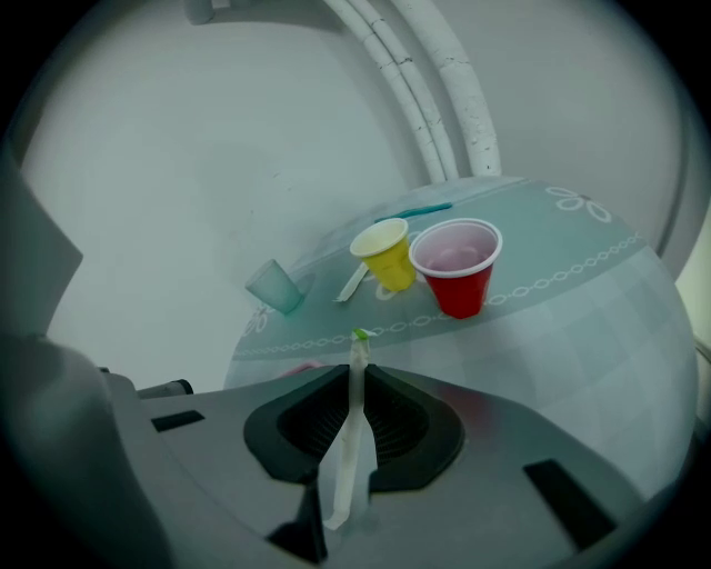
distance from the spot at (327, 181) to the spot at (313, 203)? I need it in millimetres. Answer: That's roughly 109mm.
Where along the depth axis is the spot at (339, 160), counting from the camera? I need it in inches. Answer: That's 24in.
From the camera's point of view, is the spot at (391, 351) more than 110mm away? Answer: yes
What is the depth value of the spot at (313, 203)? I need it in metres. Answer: I'd estimate 0.65m.
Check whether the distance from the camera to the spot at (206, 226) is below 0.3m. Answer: no
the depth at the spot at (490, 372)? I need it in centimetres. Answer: About 11cm from the camera.
